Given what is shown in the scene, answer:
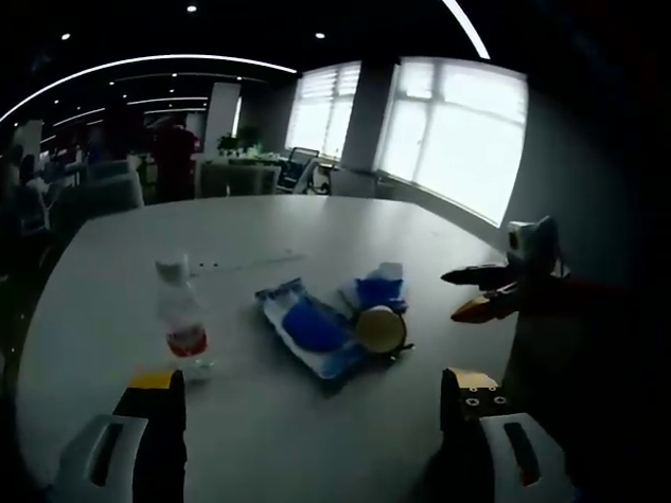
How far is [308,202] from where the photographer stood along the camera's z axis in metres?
1.026

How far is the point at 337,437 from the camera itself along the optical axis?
0.215 meters

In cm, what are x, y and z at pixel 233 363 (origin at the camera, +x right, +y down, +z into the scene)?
(-15.2, 16.7, 28.2)

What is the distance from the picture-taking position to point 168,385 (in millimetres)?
64

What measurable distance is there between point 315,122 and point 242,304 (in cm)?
434.2

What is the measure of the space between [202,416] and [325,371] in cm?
19.1

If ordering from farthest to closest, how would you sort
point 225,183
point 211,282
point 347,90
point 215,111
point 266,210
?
point 215,111 → point 347,90 → point 225,183 → point 266,210 → point 211,282

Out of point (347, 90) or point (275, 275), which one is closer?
point (275, 275)

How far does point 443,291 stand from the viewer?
0.569 meters

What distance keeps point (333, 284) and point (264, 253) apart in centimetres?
20.2

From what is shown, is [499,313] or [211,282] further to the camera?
[211,282]

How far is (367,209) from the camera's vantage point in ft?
3.662

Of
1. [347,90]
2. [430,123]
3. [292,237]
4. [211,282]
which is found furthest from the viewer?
[347,90]

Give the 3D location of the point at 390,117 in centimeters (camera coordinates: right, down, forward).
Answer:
(79.8, -191.9, 271.9)

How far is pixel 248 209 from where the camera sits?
834 mm

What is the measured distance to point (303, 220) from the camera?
0.816 meters

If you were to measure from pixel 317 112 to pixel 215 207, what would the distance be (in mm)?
3885

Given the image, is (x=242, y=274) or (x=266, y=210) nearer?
(x=242, y=274)

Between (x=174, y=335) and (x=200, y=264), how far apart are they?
33.7 centimetres

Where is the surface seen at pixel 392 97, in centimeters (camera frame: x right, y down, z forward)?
(83.3, -219.0, 257.8)

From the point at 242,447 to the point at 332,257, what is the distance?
500mm

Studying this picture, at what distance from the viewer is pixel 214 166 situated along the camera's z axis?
1.189 meters

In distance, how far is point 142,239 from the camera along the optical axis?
0.512 meters
